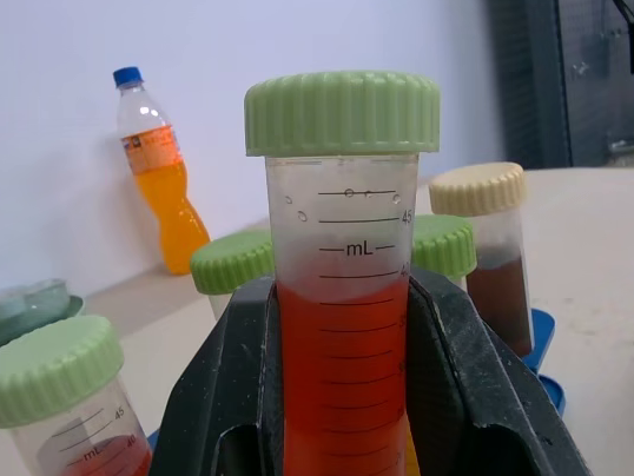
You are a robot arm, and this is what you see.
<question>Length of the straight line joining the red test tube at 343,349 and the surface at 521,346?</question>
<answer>14 cm.</answer>
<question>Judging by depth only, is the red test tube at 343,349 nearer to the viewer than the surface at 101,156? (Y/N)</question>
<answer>Y.</answer>
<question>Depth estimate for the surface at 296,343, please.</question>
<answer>8 cm.</answer>
